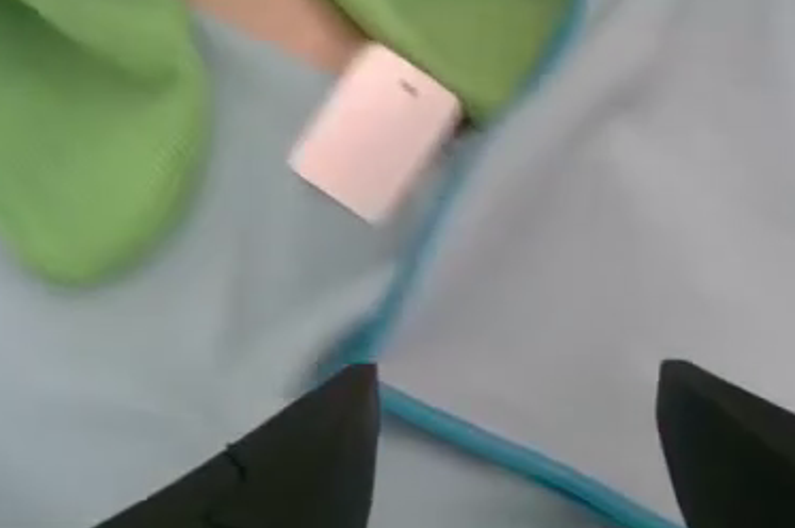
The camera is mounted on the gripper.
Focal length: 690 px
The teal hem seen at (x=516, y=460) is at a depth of 0.20 metres.
